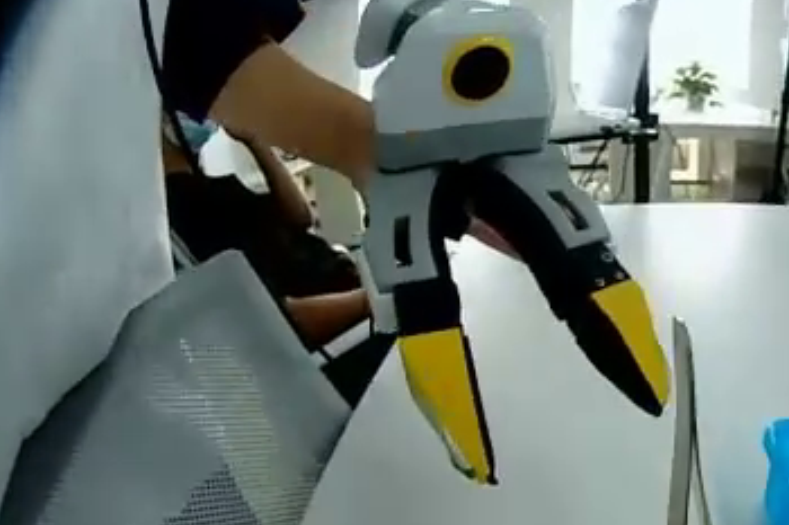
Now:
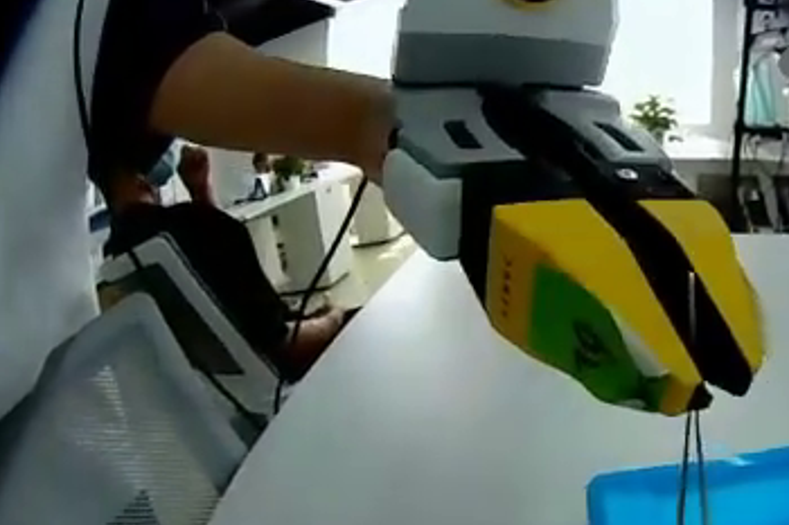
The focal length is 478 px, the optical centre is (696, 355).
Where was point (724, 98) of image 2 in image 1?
[765, 66]
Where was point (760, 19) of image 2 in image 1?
out of view
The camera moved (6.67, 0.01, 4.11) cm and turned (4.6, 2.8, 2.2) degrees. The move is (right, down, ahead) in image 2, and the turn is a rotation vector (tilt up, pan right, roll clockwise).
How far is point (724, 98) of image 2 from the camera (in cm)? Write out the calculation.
Match in image 1: (765, 66)
Lens distortion: too large to triangulate
Depth by eye ≈ 377.0 cm
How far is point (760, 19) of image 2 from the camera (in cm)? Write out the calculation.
Match in image 1: out of view, so can't triangulate
Depth by eye ≈ 158.5 cm
